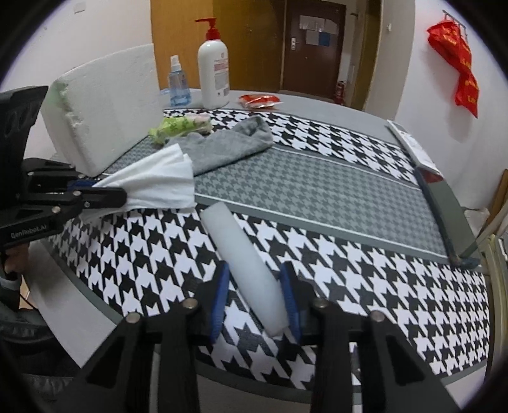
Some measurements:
### Looking at this photo, what's the depth of the white foam stick @ [262, 291]? A rough figure will do.
around 4in

### Does the white foam stick @ [262, 291] measure less than 2in from side to side? Write 1 for yes and 0 for no.
1

